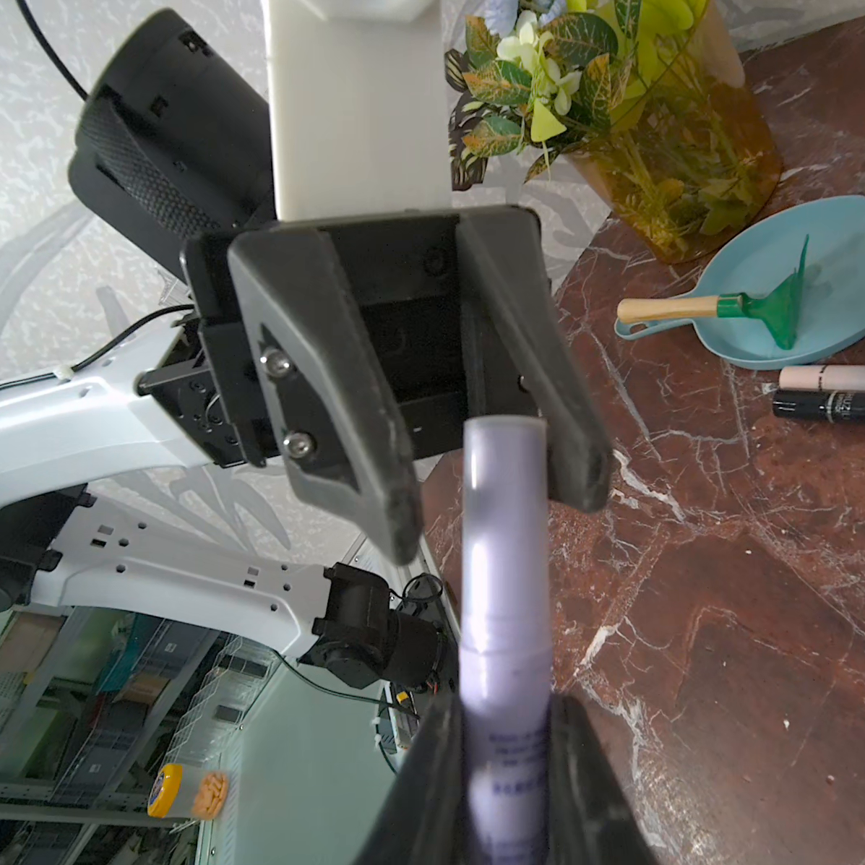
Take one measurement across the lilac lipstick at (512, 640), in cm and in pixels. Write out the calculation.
True size ~ 1.7 cm
Edge pixels: (460, 640), (551, 640)
Size in the image = 551 - 460 = 91 px
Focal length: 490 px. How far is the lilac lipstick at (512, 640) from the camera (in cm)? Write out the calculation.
Depth = focal length * true size / size in the image = 490 * 1.7 / 91 = 9.2 cm
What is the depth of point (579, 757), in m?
0.07
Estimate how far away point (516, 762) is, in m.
0.08
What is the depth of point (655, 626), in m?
0.36
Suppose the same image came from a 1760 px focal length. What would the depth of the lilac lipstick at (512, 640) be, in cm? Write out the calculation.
Depth = focal length * true size / size in the image = 1760 * 1.7 / 91 = 32.9 cm
